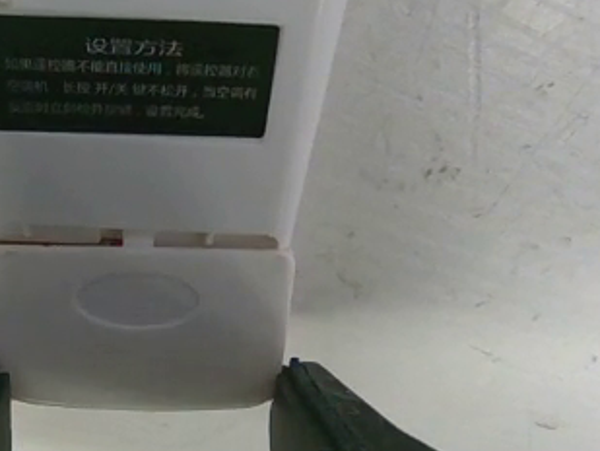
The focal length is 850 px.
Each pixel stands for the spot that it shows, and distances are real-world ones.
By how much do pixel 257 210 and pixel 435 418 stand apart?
0.089 m

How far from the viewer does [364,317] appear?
17.0 cm

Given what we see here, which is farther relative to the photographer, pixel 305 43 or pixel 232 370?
pixel 232 370

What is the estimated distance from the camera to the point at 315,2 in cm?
10.8

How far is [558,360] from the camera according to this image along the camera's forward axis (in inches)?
7.35

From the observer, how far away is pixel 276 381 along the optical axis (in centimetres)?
13.9

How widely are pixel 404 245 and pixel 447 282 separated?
14 millimetres

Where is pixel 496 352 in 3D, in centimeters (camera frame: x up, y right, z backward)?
(-2.6, 4.0, -18.2)

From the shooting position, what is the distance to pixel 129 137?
0.115m

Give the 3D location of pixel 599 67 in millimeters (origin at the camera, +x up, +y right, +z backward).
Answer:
(24, 45, -140)

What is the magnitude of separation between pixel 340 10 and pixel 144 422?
0.107 meters

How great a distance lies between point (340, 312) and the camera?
0.550ft

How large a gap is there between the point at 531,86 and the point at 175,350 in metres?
0.070

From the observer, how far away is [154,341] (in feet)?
0.448

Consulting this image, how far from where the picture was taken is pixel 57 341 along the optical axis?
134 mm

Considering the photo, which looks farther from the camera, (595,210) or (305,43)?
(595,210)

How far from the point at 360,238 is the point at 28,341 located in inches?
2.43

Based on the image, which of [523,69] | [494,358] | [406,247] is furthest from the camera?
[494,358]

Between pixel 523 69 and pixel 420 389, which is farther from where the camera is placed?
pixel 420 389

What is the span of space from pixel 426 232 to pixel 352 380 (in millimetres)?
42

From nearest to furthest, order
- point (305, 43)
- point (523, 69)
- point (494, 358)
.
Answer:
point (305, 43)
point (523, 69)
point (494, 358)

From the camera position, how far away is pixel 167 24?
4.12 inches

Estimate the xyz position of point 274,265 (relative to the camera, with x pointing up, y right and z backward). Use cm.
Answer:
(-0.6, -0.4, -13.3)
